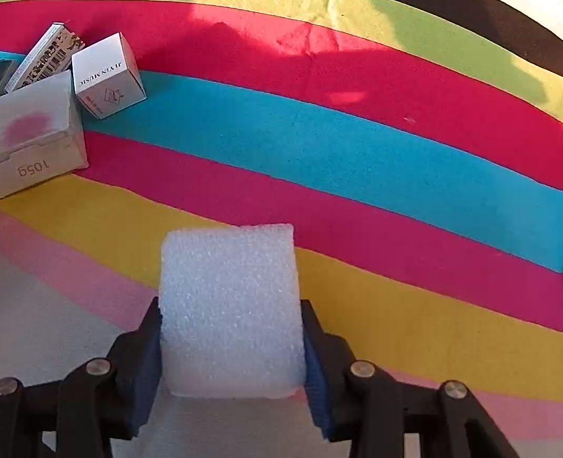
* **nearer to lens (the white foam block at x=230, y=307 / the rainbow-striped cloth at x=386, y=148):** white foam block
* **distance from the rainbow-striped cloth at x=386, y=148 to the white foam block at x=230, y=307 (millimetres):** 147
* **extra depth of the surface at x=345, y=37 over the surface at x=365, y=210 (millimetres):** 35
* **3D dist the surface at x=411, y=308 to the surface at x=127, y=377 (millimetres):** 129
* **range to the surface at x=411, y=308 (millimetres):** 147
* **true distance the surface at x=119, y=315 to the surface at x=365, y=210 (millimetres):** 134
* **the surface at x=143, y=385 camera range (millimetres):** 71
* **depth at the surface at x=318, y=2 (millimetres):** 207
